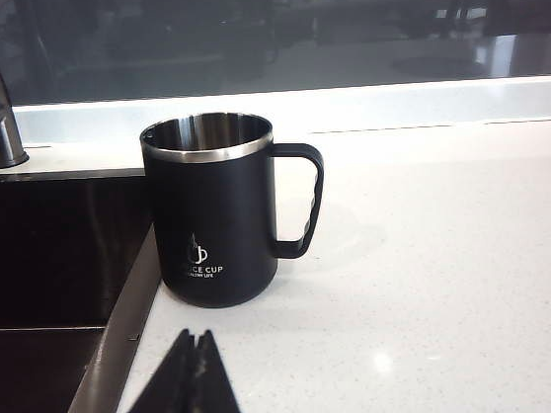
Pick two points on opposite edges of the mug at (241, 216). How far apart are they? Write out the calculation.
Real size ~ 12.7 cm
Endpoints: (225, 113), (254, 295)
Apparent size = sqrt((254 - 225)**2 + (295 - 113)**2) = 184 px
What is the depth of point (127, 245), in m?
0.510
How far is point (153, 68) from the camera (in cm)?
60.1
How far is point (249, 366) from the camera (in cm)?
24.5
